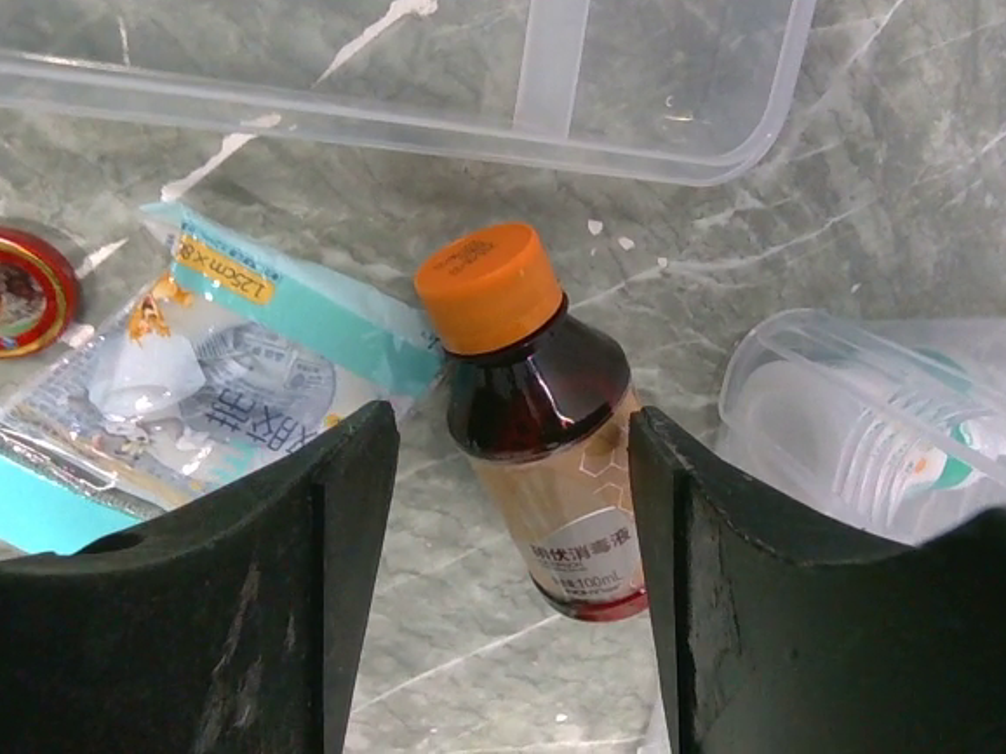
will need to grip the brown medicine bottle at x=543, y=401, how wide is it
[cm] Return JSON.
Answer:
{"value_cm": 4.0}
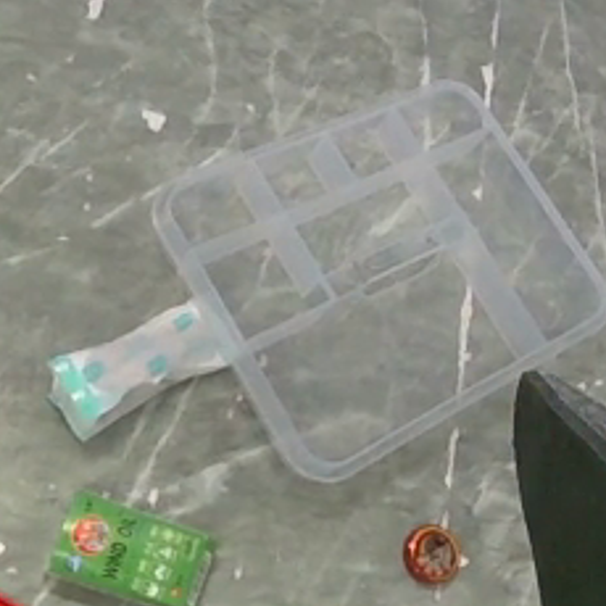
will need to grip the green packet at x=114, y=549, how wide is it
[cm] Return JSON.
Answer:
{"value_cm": 3.3}
